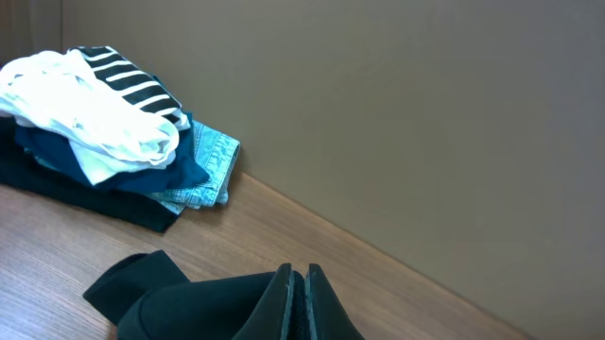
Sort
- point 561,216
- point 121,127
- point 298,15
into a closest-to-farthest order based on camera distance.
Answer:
point 121,127
point 298,15
point 561,216

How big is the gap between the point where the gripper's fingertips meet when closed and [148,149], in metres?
0.398

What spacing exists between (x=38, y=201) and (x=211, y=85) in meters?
0.325

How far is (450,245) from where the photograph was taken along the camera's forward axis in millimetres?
621

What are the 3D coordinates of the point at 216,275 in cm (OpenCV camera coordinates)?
(-13.3, 16.2, 47.1)

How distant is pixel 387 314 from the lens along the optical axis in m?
0.563

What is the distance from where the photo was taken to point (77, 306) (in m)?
0.362

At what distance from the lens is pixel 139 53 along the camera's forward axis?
586 millimetres

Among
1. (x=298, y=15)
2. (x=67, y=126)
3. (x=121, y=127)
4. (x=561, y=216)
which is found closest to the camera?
(x=67, y=126)

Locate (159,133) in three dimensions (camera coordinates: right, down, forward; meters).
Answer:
(-0.202, -0.052, 0.429)

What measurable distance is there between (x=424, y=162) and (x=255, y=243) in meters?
0.333

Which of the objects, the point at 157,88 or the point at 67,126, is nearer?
the point at 67,126

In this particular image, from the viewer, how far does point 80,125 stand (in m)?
0.377

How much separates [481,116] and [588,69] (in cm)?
13.5

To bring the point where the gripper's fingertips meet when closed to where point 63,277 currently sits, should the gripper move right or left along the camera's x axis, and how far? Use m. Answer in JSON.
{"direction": "left", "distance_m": 0.296}

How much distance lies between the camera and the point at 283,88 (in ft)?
1.781

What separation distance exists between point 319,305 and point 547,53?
511mm

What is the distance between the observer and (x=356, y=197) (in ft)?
2.045

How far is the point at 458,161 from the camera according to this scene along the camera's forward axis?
20.62 inches

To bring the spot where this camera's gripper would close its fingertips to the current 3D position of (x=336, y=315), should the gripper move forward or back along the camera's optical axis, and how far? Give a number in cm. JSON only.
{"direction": "back", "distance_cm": 3.2}

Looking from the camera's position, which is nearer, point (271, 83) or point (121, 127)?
point (121, 127)

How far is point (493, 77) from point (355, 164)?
258 millimetres

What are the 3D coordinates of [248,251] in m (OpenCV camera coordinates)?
(-0.095, 0.140, 0.527)

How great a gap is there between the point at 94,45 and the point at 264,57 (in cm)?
36.4

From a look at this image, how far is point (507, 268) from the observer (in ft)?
2.010

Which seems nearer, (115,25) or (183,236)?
(183,236)

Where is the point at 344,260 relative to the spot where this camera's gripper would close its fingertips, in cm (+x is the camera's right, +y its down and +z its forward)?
(8.4, 14.7, 52.1)
